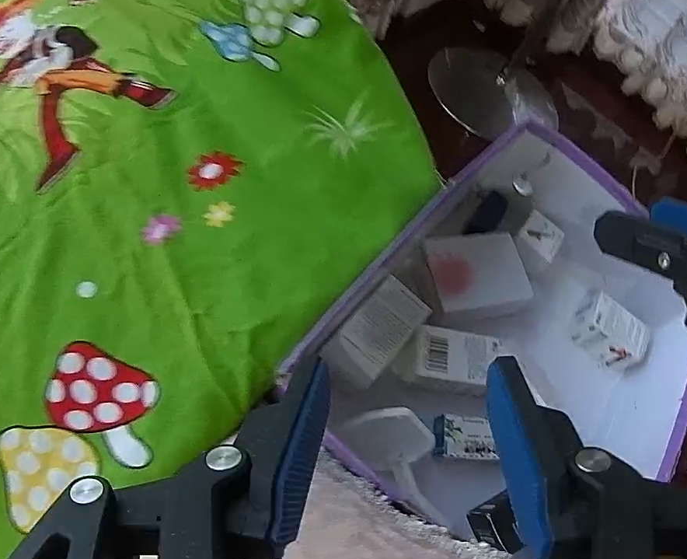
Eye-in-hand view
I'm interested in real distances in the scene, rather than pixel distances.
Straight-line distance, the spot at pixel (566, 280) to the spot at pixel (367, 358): 22.9 cm.
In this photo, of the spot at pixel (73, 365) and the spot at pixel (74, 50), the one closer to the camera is the spot at pixel (73, 365).
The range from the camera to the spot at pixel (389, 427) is 30.6 cm.
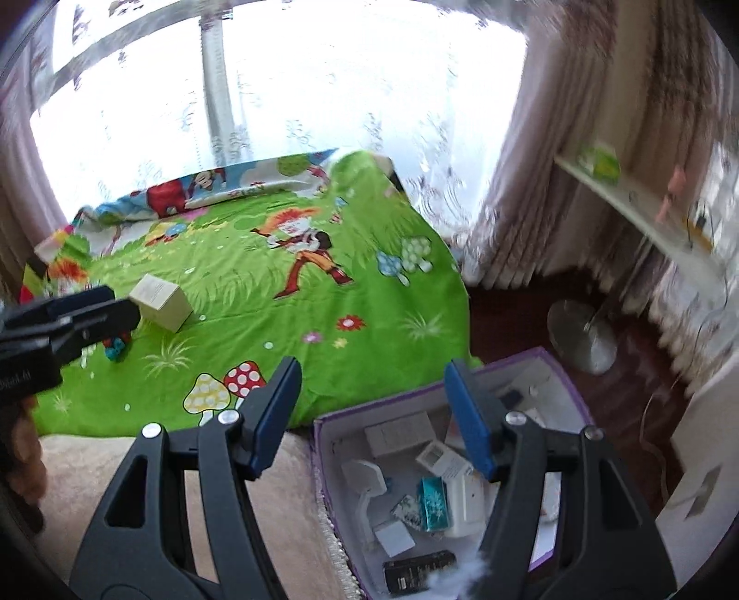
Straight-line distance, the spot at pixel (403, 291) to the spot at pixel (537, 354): 20.3 cm.
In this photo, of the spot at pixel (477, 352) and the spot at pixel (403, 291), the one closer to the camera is the spot at pixel (403, 291).
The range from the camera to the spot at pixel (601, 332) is 103.1 cm.
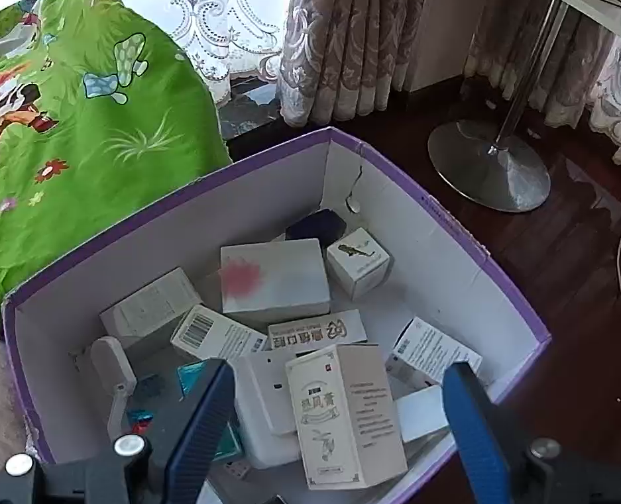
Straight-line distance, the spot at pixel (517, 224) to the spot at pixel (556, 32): 57.0 cm.
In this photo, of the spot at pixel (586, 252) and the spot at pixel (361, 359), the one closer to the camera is the spot at pixel (361, 359).
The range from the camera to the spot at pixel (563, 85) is 113.9 cm.
